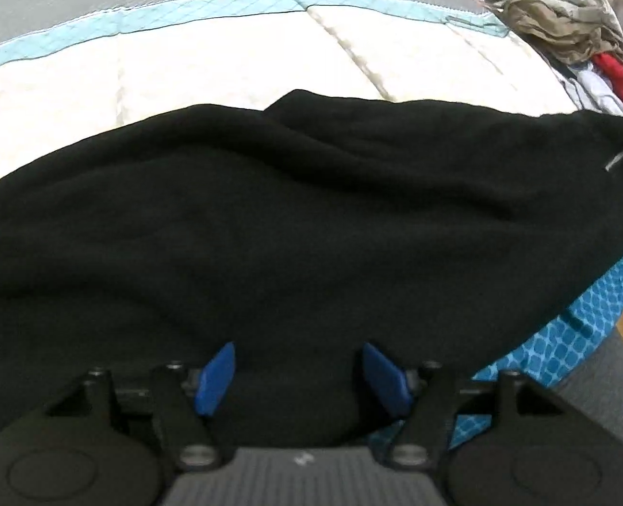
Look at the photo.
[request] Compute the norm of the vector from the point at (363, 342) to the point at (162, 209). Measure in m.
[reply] 0.113
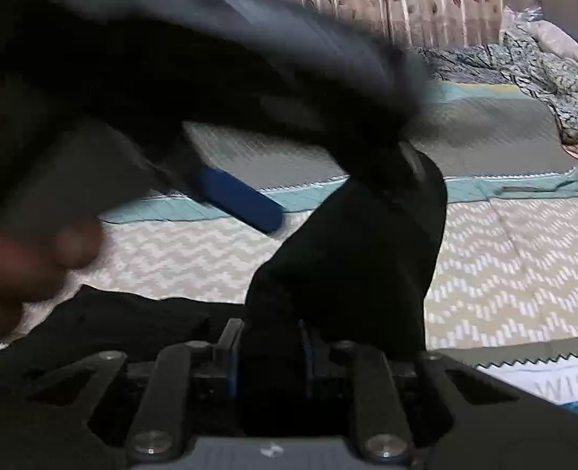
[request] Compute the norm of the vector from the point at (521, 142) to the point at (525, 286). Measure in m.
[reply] 0.419
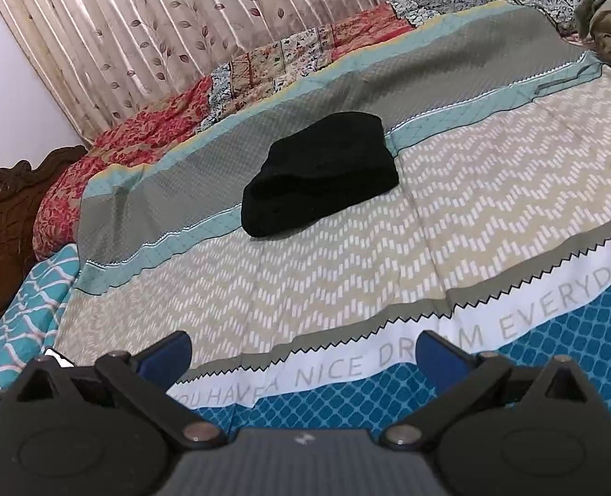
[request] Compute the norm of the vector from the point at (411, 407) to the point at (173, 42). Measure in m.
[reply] 1.461
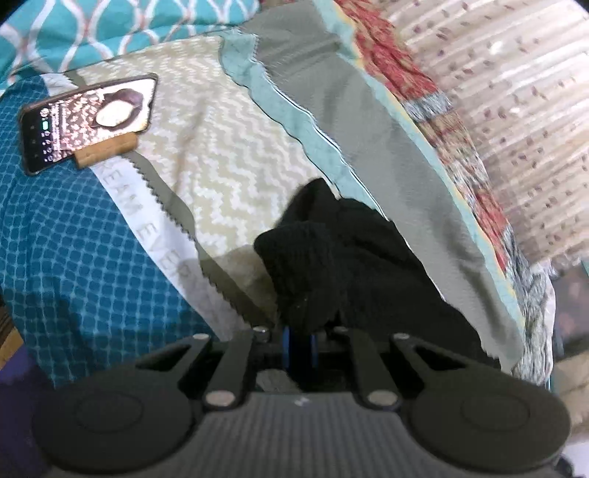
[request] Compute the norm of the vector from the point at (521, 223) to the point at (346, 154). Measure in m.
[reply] 1.264
